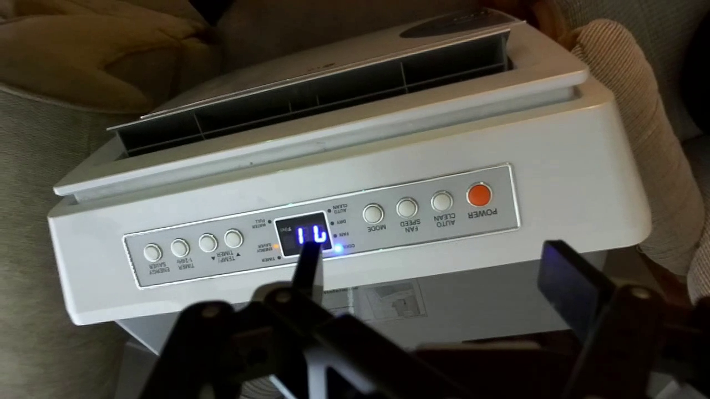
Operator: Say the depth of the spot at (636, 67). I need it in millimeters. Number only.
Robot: 444
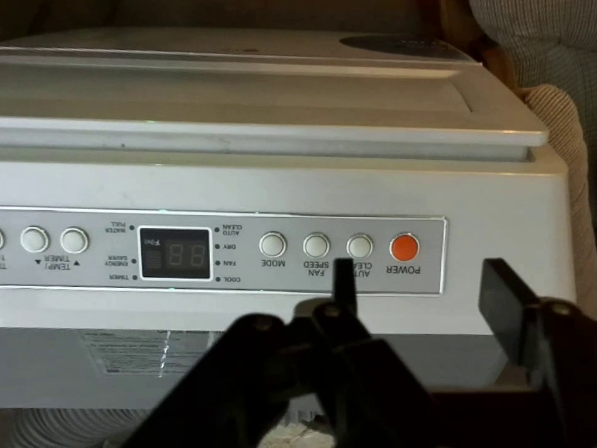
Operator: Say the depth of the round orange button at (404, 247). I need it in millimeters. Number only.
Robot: 266
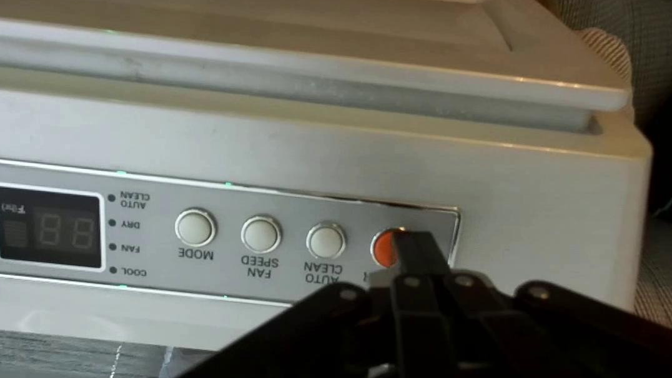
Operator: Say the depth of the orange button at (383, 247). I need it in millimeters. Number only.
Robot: 181
